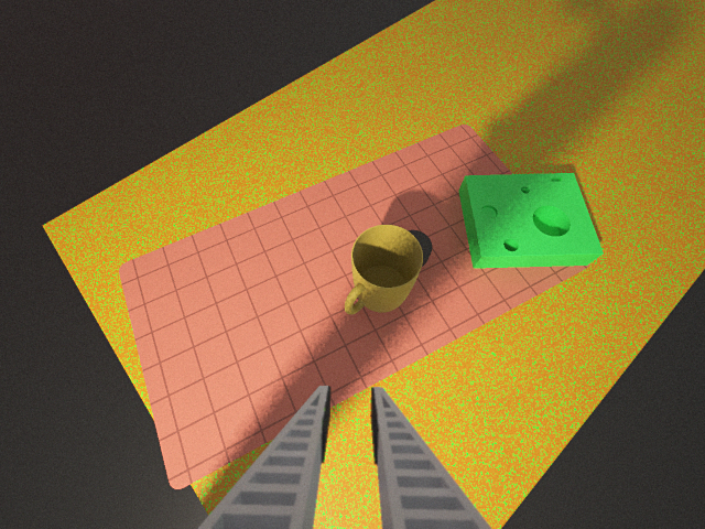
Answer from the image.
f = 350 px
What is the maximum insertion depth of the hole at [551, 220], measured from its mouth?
0.028 metres
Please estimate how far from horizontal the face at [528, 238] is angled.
0°
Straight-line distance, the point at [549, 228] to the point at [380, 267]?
0.250 metres
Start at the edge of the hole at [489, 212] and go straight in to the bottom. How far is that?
0.005 metres
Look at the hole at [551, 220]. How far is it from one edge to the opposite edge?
0.050 metres
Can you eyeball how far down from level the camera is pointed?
65°
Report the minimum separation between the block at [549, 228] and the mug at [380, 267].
0.094 metres
